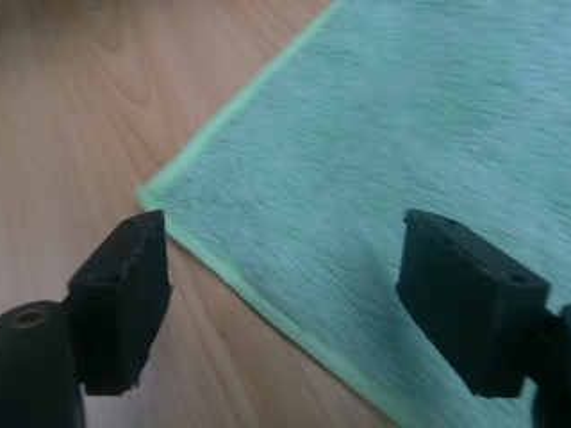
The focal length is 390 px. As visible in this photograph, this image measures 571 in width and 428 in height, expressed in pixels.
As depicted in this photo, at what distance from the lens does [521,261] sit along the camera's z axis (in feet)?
0.414

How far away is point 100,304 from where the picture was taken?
0.206ft

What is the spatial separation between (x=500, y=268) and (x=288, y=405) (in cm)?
7.0

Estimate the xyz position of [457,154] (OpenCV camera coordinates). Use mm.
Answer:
(61, -21, 145)

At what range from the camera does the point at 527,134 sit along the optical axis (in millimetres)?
147

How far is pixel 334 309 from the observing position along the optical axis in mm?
122

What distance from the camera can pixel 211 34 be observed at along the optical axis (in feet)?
0.589

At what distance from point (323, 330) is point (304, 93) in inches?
3.73

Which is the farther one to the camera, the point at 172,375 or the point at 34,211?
the point at 34,211

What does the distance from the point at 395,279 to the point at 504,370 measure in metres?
0.054

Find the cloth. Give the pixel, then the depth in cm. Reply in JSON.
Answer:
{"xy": [427, 152], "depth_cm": 14.6}

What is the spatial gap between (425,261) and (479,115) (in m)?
0.090

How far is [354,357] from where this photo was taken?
0.115m

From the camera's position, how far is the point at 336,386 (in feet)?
0.368

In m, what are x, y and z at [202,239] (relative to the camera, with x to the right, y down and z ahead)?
(-0.029, 0.009, 0.133)

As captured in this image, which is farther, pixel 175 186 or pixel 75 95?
pixel 75 95

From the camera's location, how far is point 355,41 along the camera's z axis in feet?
0.567

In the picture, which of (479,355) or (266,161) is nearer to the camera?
(479,355)
